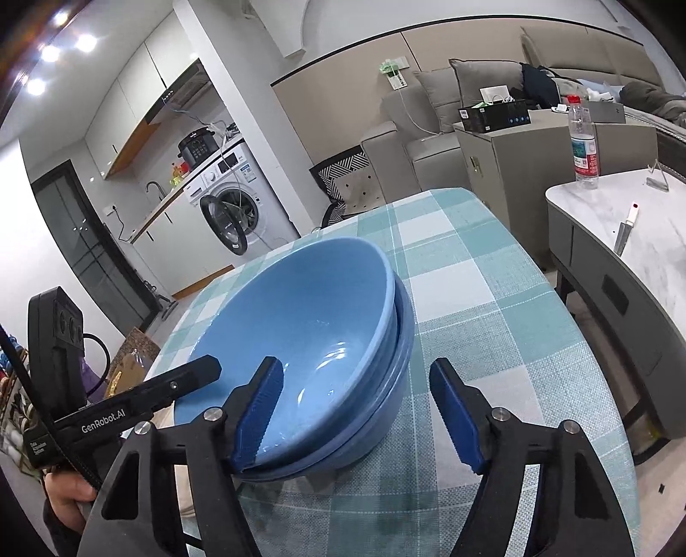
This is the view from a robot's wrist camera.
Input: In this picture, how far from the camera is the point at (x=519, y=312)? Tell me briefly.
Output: Measured from the camera, the point at (x=519, y=312) is 19.4 centimetres away.
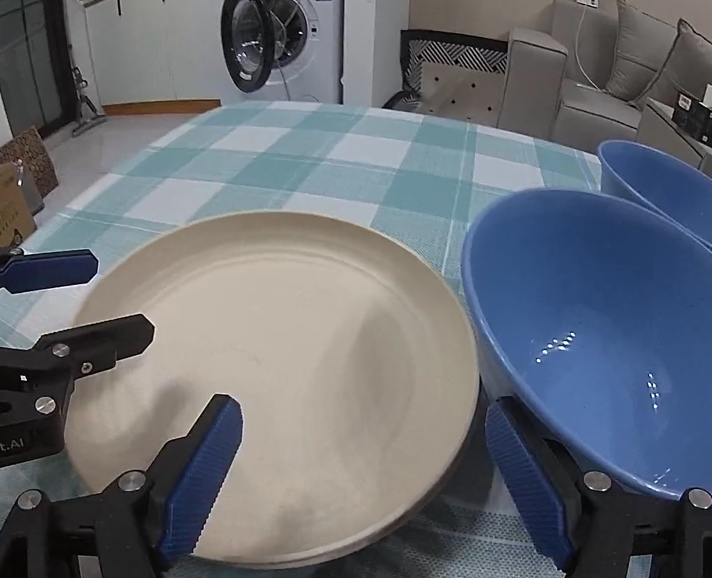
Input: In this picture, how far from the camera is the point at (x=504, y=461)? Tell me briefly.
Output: Measured from the camera, the point at (x=504, y=461) is 8.8 centimetres away.
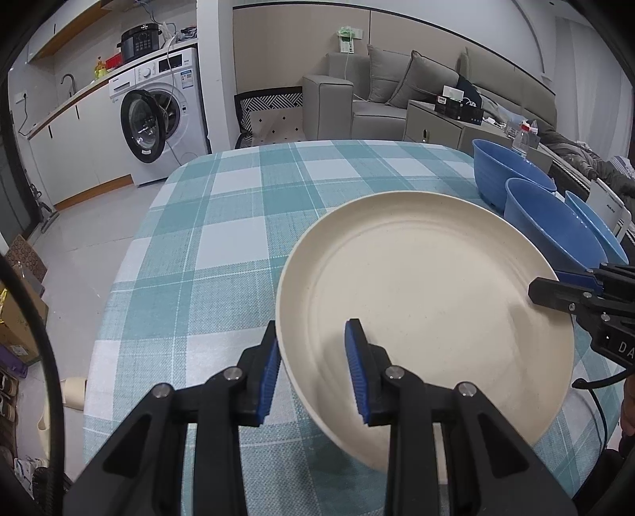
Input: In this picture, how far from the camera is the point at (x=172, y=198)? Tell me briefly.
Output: Measured from the camera, the point at (x=172, y=198) is 31.7 centimetres away.
